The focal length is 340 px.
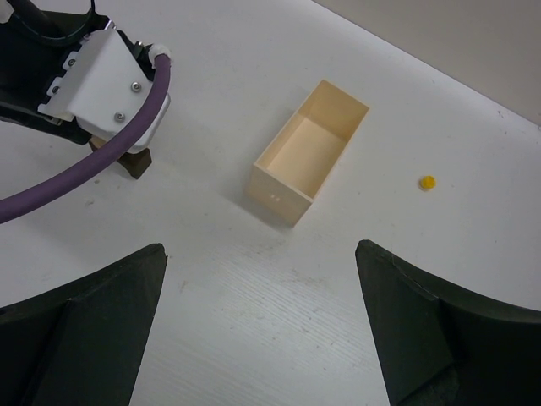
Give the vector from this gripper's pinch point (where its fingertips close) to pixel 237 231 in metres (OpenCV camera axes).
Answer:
(-0.034, 0.011, 0.239)

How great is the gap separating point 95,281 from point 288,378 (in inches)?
11.40

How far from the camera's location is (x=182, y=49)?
19.08 inches

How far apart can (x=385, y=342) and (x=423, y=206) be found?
15.35 inches

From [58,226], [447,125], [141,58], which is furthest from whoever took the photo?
[447,125]

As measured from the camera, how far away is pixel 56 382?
7.4 centimetres

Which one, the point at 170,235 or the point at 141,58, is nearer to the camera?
the point at 141,58

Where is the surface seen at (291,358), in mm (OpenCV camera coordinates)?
(20, 158, 343)

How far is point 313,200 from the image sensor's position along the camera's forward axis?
340mm

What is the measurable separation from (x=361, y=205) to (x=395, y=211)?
0.05 m

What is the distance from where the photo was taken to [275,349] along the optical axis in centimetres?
34.4

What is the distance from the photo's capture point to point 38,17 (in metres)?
0.20

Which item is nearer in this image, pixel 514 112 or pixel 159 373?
pixel 159 373

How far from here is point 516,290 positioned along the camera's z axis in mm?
439

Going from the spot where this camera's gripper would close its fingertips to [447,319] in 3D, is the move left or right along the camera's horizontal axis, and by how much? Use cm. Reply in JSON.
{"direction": "right", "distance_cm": 4.3}

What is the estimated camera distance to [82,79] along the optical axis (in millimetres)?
177

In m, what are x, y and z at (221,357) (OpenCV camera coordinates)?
(-0.050, 0.151, 0.330)

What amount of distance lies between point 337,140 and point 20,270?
15.74 inches

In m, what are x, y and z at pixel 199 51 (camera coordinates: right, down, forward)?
(-0.107, -0.228, 0.491)

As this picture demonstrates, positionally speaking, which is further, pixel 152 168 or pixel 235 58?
pixel 235 58

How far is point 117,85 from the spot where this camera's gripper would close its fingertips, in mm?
122

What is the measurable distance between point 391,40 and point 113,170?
0.51 meters

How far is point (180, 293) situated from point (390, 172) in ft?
1.06

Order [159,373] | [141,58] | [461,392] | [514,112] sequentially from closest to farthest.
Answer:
[461,392], [141,58], [159,373], [514,112]

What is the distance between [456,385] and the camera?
0.228 feet

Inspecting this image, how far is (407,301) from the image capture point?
3.66 inches

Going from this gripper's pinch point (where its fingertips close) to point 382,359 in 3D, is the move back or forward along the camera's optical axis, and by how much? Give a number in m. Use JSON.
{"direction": "back", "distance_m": 0.034}
